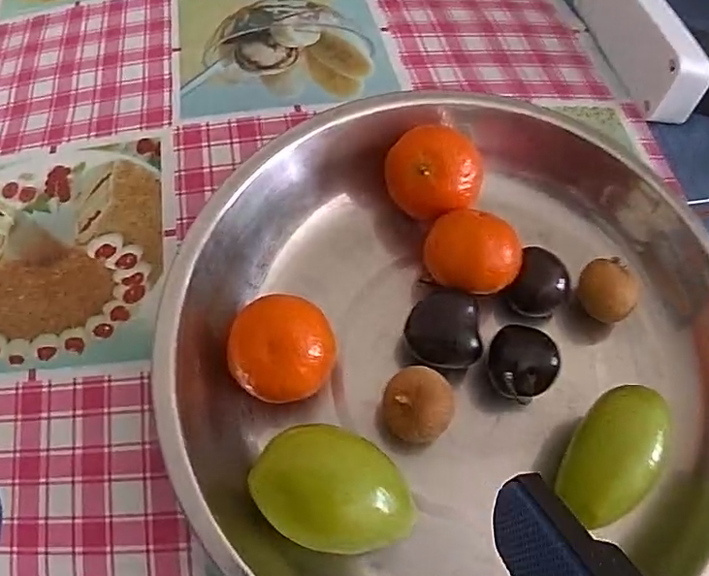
Question: What's the range from the camera to the white box at (x=644, y=50)?
1: 60.9 cm
2: 42.5 cm
3: 87.4 cm
4: 29.6 cm
Answer: 4: 29.6 cm

Question: Depth to the round metal plate at (x=668, y=220), please.
1: 13.7 cm
2: 23.7 cm
Answer: 2: 23.7 cm

Question: Need depth of point (x=304, y=131) from the camera.
1: 23.4 cm
2: 16.2 cm
Answer: 1: 23.4 cm

Question: depth from camera for point (x=545, y=78)
1: 17.8 cm
2: 31.4 cm
3: 98.3 cm
4: 55.5 cm
Answer: 2: 31.4 cm

Question: Figure out whether point (x=350, y=226) or point (x=84, y=442) is nearer the camera.
1: point (x=84, y=442)
2: point (x=350, y=226)
Answer: 1: point (x=84, y=442)

